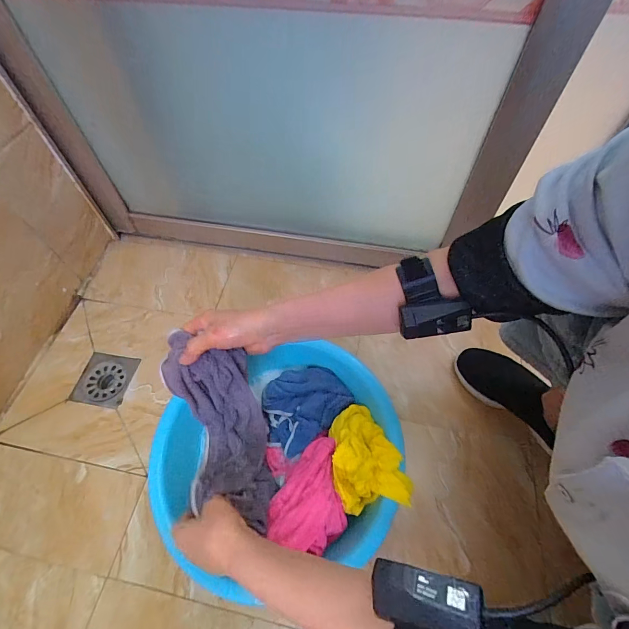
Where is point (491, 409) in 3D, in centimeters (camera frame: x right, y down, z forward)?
(30.6, 16.3, 60.5)

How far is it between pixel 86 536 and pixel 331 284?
0.594 m

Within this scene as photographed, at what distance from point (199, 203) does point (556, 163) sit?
0.609 m

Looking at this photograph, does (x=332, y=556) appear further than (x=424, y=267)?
Yes

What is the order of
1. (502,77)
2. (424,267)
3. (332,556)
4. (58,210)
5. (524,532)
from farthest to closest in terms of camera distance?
1. (58,210)
2. (502,77)
3. (524,532)
4. (332,556)
5. (424,267)

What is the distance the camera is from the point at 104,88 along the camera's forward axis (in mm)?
539

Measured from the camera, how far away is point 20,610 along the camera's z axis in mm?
473

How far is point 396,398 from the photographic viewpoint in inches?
24.88

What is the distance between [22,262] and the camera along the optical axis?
624 millimetres

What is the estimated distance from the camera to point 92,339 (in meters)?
0.703

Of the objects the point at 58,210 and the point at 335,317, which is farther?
the point at 58,210

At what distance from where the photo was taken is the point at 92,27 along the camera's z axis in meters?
0.478

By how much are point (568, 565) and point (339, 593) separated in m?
0.399

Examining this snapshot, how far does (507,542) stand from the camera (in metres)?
0.500

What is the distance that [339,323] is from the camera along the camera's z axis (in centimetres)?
40.3

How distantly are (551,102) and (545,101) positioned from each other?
0.011 metres

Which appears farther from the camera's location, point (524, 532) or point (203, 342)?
point (524, 532)

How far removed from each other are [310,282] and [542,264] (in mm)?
522

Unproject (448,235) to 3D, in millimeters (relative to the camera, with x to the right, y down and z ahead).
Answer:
(246, -144, 643)

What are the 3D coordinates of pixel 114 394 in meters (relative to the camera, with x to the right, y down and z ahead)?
(-0.370, 0.149, 0.649)

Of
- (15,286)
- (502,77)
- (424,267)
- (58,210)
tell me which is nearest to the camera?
(424,267)

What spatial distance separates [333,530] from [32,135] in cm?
78.8

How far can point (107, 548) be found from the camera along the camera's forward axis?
51.3 centimetres
